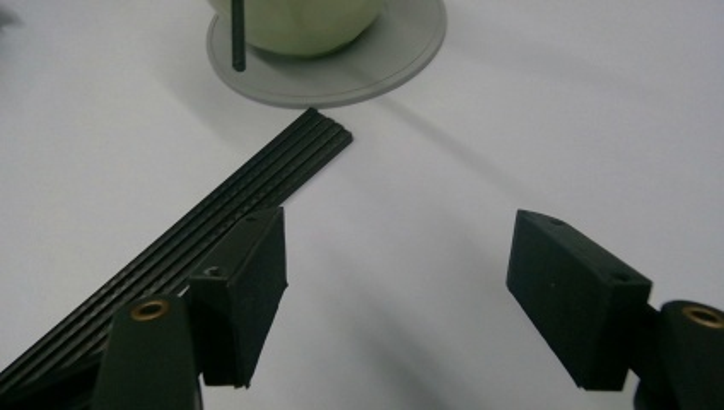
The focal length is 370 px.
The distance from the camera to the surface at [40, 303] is 164 millimeters.
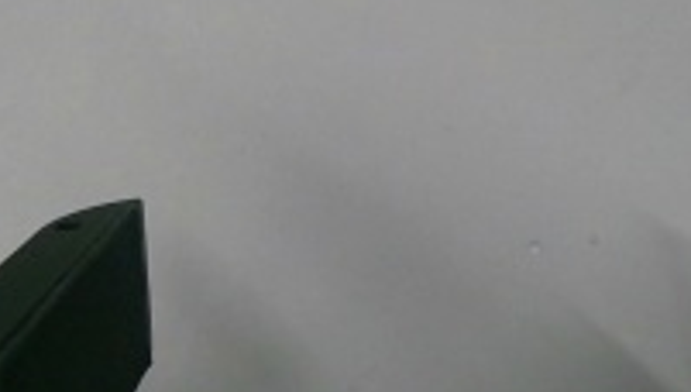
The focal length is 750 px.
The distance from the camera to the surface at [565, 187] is 130 millimeters.
